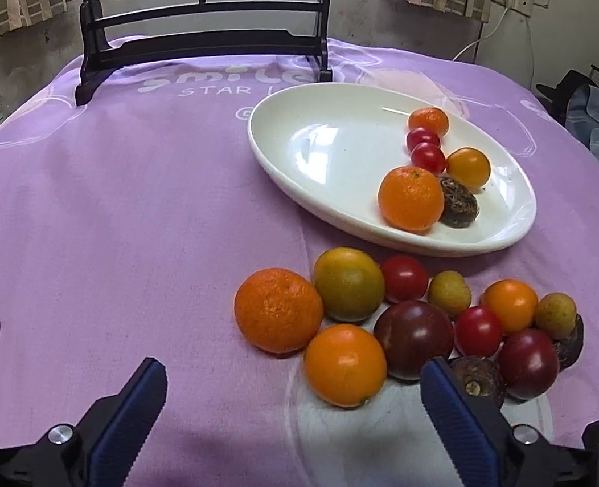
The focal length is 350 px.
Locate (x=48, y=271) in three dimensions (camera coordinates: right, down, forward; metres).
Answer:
(-0.169, 0.016, 0.192)

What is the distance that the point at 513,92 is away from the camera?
51.5 cm

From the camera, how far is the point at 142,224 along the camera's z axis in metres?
0.228

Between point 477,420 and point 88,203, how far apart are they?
27.9 centimetres

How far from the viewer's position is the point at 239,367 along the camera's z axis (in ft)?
0.544

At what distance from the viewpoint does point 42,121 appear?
33.5 centimetres

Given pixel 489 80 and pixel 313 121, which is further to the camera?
pixel 489 80

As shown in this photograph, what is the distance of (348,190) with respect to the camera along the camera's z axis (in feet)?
0.866

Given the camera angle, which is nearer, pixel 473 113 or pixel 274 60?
pixel 473 113

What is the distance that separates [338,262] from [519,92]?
603 mm

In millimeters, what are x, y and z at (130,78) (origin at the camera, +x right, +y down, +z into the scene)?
(-251, -251, 441)

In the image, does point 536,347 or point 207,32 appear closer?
point 536,347

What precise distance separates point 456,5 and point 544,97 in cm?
57.5

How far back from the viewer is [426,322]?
15.4cm

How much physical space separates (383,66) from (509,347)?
47.4 centimetres

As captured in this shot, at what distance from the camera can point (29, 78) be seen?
87.0 centimetres

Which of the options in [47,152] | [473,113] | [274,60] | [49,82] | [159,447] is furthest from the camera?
[49,82]

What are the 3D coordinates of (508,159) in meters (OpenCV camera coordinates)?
(0.206, -0.086, 0.296)

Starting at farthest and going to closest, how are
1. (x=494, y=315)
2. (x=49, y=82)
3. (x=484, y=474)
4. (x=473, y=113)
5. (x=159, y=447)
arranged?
(x=49, y=82), (x=473, y=113), (x=494, y=315), (x=159, y=447), (x=484, y=474)

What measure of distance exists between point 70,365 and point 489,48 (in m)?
1.384

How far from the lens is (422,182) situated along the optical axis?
8.48 inches

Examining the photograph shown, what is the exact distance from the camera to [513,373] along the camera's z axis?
14.6cm

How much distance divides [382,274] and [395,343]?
49mm
